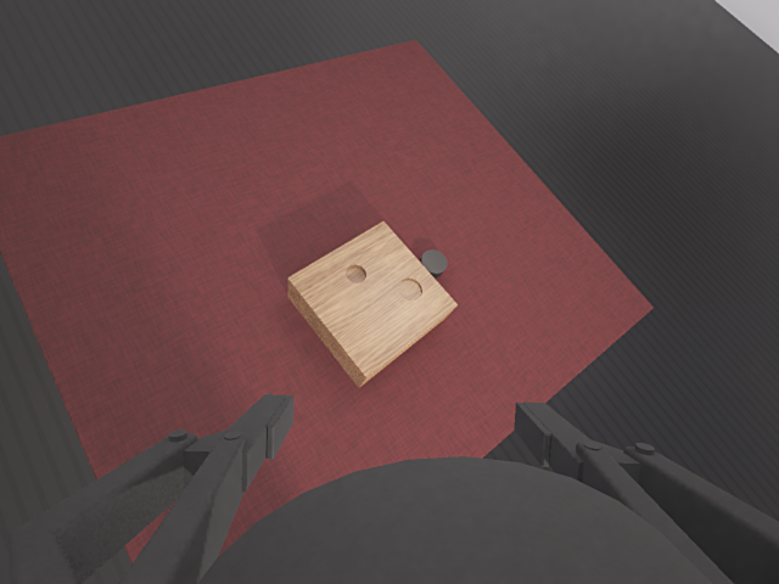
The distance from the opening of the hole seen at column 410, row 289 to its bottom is 6 mm.
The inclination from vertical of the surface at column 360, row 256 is 90°.
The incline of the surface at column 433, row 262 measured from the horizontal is 0°.
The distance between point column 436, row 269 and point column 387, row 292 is 111 mm.
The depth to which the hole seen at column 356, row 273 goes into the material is 9 mm.
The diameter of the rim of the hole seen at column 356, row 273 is 26 mm.
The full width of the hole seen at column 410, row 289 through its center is 32 mm.
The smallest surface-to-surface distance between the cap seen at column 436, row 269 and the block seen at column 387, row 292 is 25 mm.
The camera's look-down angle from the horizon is 62°.
